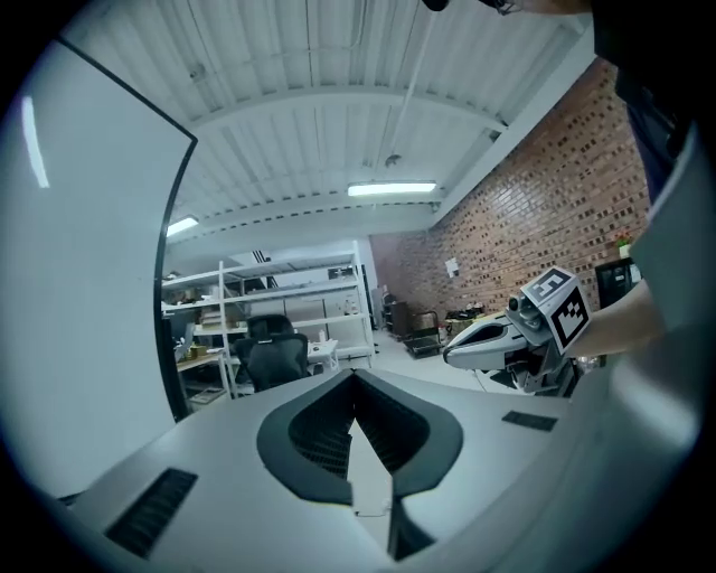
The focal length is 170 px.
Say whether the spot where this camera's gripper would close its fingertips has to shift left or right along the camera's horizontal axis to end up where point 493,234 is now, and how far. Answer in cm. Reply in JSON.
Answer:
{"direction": "right", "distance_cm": 189.9}

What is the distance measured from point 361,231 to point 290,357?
8.678 ft

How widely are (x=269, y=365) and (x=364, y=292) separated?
1454 millimetres

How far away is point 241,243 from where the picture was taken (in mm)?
2863

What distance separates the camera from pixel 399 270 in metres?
5.467

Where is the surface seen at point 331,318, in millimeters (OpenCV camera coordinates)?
(-269, 492, 2135)

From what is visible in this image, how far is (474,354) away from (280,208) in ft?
9.759

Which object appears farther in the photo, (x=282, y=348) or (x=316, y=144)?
(x=316, y=144)

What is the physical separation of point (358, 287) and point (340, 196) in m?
1.538

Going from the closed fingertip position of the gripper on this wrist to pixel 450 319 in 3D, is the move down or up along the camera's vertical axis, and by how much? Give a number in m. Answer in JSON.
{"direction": "down", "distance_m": 0.538}

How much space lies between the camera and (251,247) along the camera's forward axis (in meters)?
3.024

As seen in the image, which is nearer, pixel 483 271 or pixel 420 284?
pixel 483 271

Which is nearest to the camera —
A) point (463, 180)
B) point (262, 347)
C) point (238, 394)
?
point (262, 347)

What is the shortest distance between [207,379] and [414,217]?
4746 millimetres

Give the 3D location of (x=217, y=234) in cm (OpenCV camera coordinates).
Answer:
(-272.4, -92.7, 282.2)

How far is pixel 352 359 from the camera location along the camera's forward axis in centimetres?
345.9

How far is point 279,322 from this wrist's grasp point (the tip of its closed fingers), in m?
1.106

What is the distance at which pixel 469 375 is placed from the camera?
1794mm

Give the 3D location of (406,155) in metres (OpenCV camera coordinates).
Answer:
(0.730, -1.691, 1.913)

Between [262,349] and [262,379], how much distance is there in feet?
0.793

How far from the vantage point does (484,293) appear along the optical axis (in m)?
2.162

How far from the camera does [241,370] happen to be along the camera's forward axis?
6.863 feet

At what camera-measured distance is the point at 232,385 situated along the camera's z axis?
5.972 feet

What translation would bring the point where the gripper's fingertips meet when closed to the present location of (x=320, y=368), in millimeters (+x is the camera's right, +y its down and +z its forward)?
(-296, 745, 1295)

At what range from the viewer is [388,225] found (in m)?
3.120

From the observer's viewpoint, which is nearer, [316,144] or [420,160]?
[316,144]

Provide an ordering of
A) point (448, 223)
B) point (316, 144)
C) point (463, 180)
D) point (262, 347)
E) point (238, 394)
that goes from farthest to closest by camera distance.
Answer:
1. point (448, 223)
2. point (463, 180)
3. point (238, 394)
4. point (316, 144)
5. point (262, 347)
